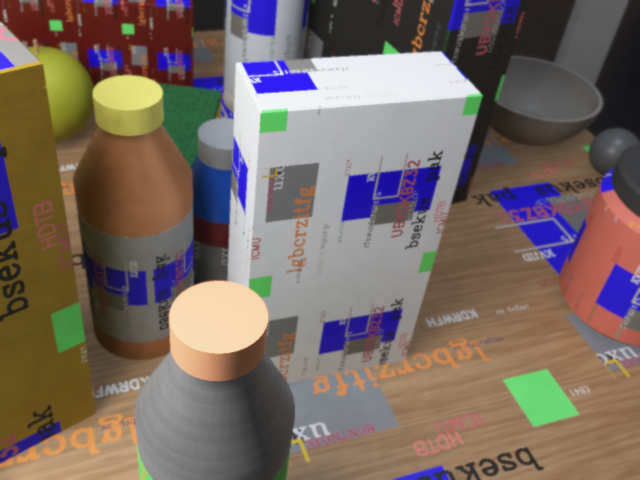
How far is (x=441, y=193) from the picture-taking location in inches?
13.26

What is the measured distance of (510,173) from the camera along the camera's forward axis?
57.9cm

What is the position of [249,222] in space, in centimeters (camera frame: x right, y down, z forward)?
(-3.1, -0.8, 31.8)

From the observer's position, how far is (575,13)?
1836 millimetres

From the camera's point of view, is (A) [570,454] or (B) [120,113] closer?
(B) [120,113]

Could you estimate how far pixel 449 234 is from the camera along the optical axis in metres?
0.512

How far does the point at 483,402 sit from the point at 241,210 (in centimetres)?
18.0

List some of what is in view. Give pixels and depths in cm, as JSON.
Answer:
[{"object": "bottle", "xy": [215, 394], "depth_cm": 22.4}]

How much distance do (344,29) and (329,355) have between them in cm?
26.4

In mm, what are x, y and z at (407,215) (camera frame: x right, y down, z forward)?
(41, -11, 339)

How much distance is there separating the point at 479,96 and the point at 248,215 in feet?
0.365

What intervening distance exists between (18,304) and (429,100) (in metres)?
0.187

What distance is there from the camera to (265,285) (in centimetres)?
34.0

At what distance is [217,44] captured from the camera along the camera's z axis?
688mm

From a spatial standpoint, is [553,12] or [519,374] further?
[553,12]

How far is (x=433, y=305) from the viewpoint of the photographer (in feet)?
1.498

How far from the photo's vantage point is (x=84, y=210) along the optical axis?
33.9 centimetres

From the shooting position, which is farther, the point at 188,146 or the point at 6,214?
the point at 188,146
